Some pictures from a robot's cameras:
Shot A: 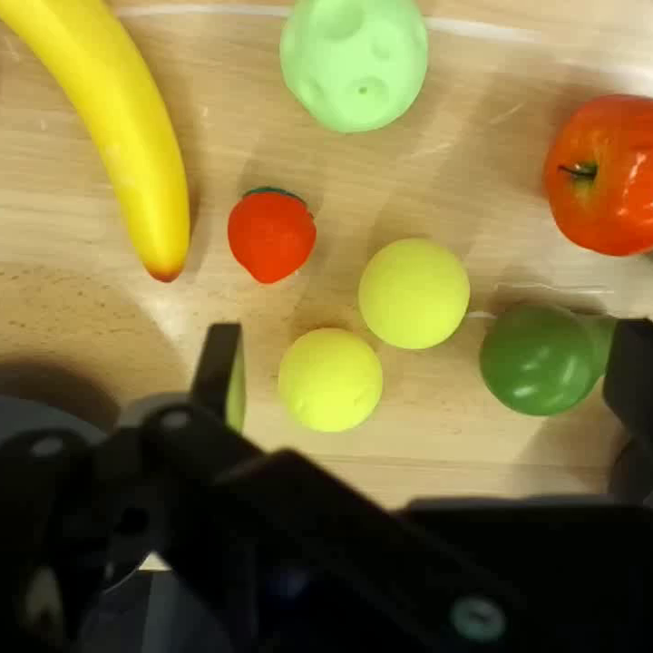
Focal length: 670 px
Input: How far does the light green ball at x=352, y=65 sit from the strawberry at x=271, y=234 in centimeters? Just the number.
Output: 8.5
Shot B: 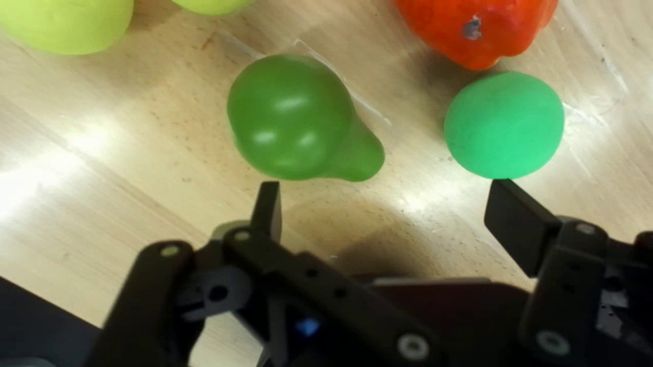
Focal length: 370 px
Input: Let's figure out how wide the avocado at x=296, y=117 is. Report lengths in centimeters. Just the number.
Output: 7.1
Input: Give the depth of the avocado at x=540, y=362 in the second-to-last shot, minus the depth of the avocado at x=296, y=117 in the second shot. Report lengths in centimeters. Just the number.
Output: 18.9
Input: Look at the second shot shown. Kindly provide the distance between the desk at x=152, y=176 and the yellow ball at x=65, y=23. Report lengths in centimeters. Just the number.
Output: 10.2
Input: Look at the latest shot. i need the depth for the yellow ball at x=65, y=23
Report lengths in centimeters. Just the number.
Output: 16.9
